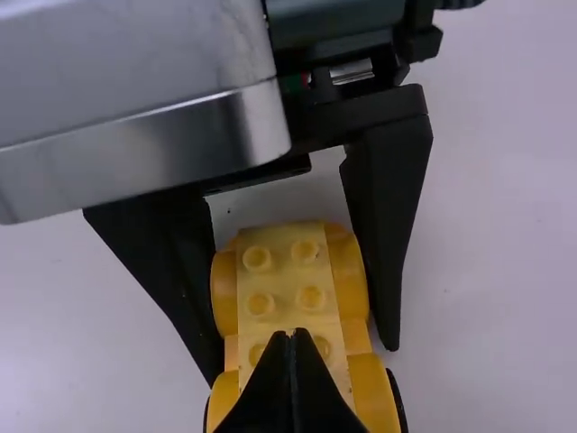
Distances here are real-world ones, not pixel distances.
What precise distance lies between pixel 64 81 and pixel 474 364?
14.7 centimetres

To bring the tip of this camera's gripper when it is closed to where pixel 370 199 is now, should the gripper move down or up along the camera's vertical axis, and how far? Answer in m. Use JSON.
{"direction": "up", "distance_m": 0.041}

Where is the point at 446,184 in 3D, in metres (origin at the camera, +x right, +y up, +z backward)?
(0.076, 0.018, -0.170)

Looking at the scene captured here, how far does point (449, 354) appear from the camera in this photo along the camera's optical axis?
13.0 cm

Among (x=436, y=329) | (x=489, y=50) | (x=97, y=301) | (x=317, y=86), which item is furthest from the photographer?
(x=489, y=50)

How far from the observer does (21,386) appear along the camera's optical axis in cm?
14.6

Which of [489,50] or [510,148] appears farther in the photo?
[489,50]

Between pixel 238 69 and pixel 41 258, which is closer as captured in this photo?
pixel 238 69

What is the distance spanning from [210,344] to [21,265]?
0.413 ft

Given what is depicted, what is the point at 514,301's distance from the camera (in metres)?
0.137

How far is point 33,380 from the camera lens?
0.480 feet

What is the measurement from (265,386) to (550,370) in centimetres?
11.5

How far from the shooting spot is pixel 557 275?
0.460ft

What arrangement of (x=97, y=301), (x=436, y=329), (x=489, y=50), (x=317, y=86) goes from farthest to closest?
(x=489, y=50) > (x=97, y=301) > (x=436, y=329) > (x=317, y=86)

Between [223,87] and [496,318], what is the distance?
13.2cm

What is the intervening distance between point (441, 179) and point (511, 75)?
0.298 ft

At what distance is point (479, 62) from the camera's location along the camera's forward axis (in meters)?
0.214

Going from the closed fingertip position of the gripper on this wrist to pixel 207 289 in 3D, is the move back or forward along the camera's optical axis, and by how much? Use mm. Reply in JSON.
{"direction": "forward", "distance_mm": 30}

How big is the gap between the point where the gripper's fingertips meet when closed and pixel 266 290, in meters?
0.023

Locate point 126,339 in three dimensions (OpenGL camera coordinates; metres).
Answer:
(-0.070, -0.051, -0.151)

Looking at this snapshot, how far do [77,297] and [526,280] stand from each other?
0.646 feet

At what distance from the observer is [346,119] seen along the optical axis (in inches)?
3.75

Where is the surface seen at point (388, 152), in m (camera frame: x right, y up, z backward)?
(0.027, 0.019, -0.098)

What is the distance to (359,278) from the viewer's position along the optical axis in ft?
0.393

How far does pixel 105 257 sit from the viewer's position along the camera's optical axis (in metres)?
0.175

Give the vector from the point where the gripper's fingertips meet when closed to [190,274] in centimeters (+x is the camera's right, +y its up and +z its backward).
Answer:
(-3.3, 1.7, -2.0)

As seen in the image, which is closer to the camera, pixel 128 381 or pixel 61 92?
pixel 61 92
